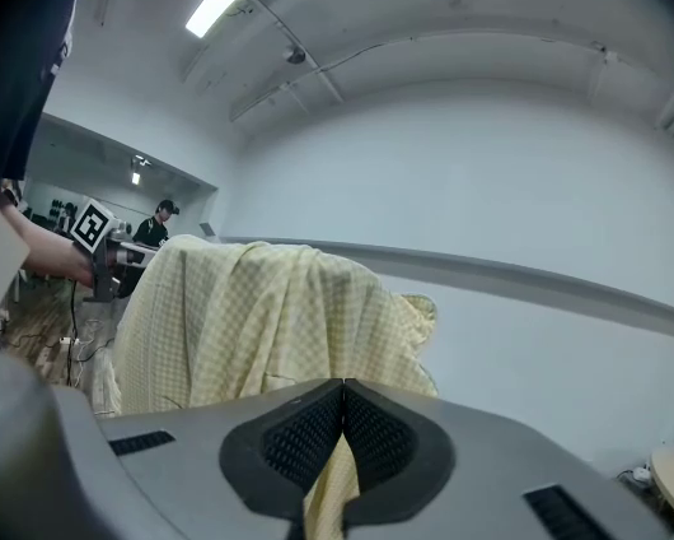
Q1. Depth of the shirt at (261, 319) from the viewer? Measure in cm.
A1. Looks like 11.1 cm.

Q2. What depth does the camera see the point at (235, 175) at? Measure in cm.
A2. Roughly 261.1 cm.

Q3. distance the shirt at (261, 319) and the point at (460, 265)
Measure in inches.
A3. Looks like 47.5 in.

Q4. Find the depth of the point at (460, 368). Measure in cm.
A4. About 90.3 cm from the camera.

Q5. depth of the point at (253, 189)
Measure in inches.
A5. 87.5 in or so.

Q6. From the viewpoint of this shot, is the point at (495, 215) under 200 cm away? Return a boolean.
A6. True

